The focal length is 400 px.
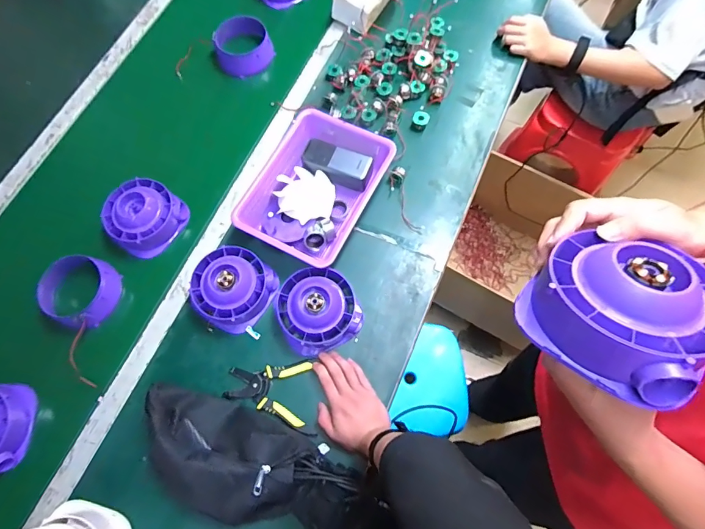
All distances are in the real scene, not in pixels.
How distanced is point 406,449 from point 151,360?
1.562 ft

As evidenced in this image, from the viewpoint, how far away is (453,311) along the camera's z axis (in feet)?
4.598

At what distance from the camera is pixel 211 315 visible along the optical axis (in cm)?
65.8

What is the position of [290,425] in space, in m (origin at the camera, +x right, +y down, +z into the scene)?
(-0.096, 0.249, 0.612)

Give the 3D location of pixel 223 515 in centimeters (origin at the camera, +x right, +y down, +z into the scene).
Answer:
(-18.8, 36.5, 57.0)

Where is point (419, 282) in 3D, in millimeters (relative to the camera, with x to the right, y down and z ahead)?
(115, 31, 700)

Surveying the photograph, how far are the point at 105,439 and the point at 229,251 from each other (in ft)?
1.174

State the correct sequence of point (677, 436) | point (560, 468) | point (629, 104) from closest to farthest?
point (677, 436) → point (560, 468) → point (629, 104)

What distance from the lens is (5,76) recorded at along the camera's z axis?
843mm

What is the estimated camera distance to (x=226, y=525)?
58.4cm

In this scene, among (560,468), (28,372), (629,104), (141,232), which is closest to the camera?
(560,468)

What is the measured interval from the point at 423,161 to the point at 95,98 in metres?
0.707

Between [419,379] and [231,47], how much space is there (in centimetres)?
84.9

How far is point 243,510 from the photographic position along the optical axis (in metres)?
0.563

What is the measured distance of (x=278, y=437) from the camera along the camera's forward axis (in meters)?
0.587

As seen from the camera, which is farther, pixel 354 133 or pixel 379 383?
pixel 354 133

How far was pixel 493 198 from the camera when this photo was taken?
144.4 centimetres

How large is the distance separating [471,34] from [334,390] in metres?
0.795

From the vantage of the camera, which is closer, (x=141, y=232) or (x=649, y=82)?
(x=141, y=232)

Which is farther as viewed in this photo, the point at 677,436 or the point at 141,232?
the point at 141,232

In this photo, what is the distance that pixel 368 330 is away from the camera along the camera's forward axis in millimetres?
690

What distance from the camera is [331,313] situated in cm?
63.5

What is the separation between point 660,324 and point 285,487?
1.606 feet
